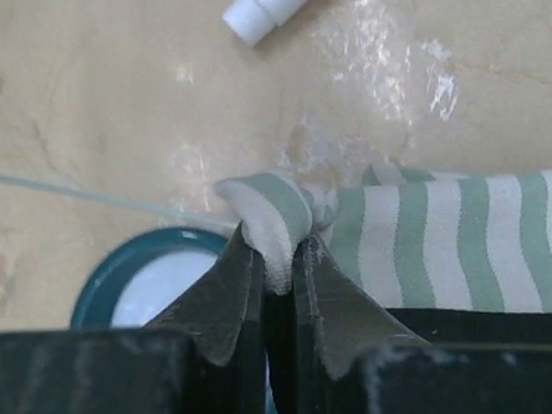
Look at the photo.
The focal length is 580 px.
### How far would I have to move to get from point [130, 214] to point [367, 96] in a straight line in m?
0.151 m.

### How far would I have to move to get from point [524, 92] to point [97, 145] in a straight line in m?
0.245 m.

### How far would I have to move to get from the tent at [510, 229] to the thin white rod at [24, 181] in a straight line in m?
0.282 m.

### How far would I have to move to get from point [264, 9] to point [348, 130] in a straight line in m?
0.080 m.

